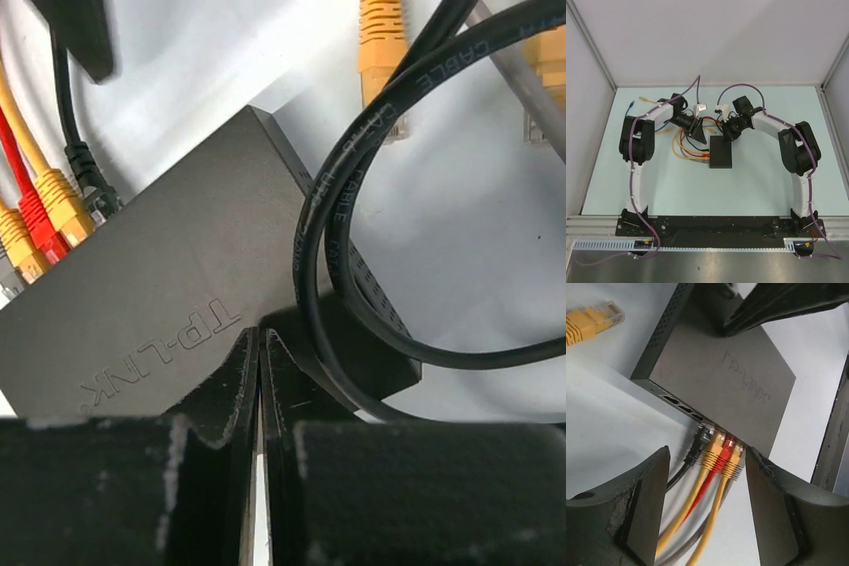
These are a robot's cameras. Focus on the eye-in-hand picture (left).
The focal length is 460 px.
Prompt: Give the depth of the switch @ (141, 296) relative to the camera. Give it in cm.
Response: approx. 15.5 centimeters

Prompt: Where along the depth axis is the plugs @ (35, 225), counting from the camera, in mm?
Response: approx. 178 millimeters

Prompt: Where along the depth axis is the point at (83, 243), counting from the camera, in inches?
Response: approx. 6.3 inches

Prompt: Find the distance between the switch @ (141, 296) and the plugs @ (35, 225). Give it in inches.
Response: approx. 2.4 inches

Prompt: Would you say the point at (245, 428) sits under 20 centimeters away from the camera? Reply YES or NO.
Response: YES

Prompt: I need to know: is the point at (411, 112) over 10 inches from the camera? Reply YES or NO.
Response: NO

